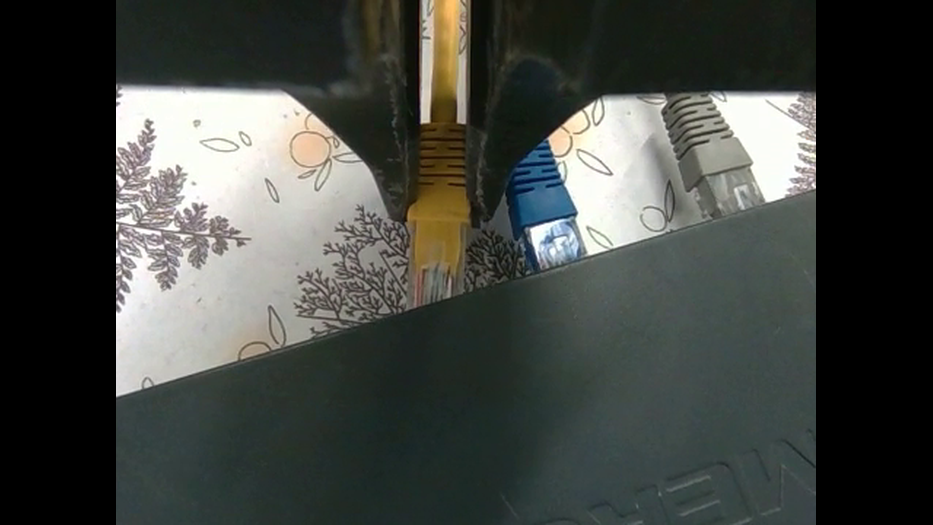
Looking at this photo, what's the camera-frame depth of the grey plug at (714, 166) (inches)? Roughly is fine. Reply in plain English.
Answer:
Looking through the camera, the grey plug at (714, 166) is about 6 inches away.
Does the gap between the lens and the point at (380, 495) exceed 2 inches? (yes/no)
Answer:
Yes.
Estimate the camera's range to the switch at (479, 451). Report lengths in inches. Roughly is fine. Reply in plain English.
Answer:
Relative to the camera, the switch at (479, 451) sits at a depth of 4 inches.
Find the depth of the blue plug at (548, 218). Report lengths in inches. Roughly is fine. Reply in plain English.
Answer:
The distance between the lens and the blue plug at (548, 218) is 5 inches.
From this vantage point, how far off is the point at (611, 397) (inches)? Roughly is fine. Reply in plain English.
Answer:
The z-distance from the camera to the point at (611, 397) is 5 inches.
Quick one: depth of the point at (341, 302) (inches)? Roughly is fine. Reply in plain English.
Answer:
The camera is separated from the point at (341, 302) by 6 inches.
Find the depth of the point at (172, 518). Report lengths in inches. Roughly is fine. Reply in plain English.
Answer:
Looking through the camera, the point at (172, 518) is about 4 inches away.
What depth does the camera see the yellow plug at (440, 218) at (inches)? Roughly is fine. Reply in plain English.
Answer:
From where the picture was taken, the yellow plug at (440, 218) is about 5 inches away.
